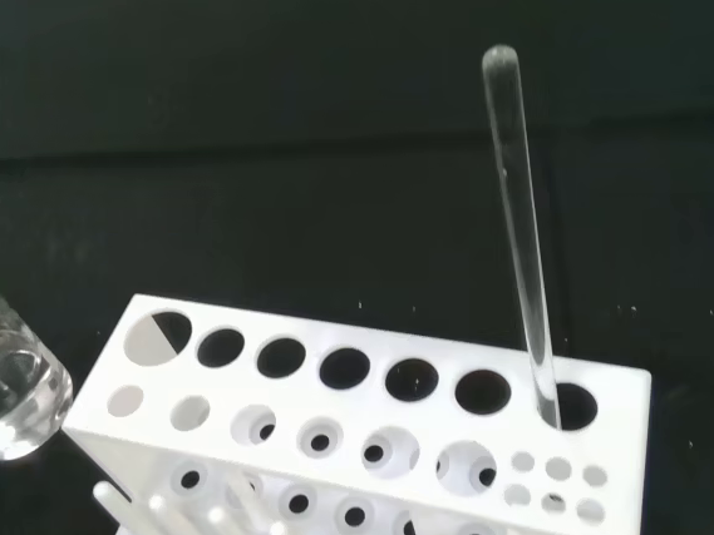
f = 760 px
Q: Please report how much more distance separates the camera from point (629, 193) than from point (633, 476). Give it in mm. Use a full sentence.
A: The distance from the camera to point (629, 193) exceeds that to point (633, 476) by 192 mm.
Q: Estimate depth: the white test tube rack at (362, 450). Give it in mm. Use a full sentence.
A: Relative to the camera, the white test tube rack at (362, 450) sits at a depth of 290 mm.
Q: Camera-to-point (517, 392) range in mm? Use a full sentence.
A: The estimated depth of point (517, 392) from the camera is 293 mm.
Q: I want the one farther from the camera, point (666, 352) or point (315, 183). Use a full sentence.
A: Depth comparison of point (666, 352) and point (315, 183): the farther is point (315, 183).
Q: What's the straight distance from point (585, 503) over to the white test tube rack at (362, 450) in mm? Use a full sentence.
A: distance from point (585, 503) to the white test tube rack at (362, 450) is roughly 81 mm
